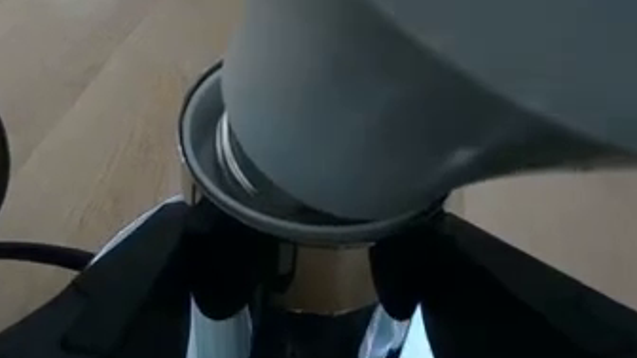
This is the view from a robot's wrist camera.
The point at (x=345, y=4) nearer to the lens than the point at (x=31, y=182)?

Yes.

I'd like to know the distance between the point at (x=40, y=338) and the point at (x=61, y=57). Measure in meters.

They're about 0.186 m apart.

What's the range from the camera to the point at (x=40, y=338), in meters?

0.060 m, roughly.

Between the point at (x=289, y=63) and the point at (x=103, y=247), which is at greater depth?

I'd go with the point at (x=103, y=247).

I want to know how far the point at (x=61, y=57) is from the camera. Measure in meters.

The point at (x=61, y=57) sits about 0.221 m away.

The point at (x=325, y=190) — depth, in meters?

About 0.078 m from the camera.

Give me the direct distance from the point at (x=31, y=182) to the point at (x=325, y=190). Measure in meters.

My estimate is 0.132 m.

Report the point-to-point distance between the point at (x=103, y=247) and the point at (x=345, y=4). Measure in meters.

roughly 0.125 m

